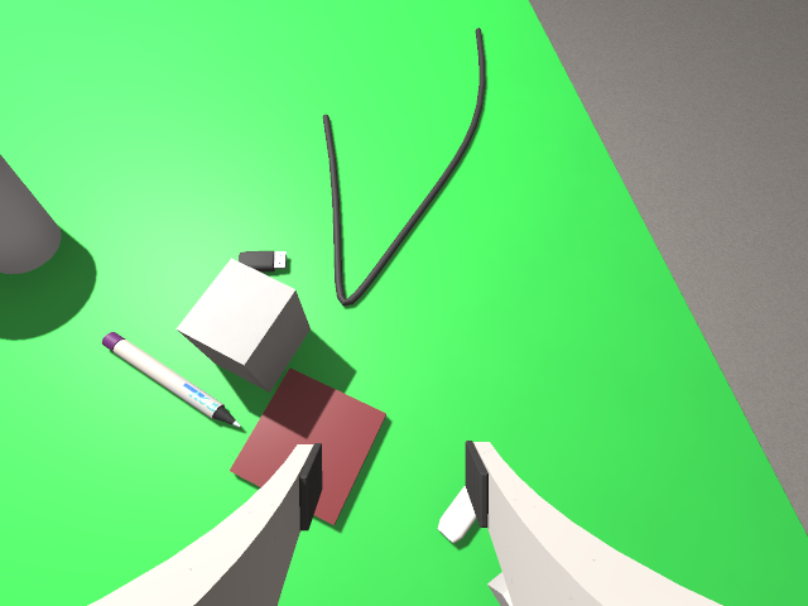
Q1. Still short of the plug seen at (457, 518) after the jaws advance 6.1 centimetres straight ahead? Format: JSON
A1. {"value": true}

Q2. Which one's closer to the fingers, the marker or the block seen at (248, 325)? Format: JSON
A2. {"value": "block"}

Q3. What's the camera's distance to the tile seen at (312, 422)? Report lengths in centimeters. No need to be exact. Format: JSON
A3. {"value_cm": 30}

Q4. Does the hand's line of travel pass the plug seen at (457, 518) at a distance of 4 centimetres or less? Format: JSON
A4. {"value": false}

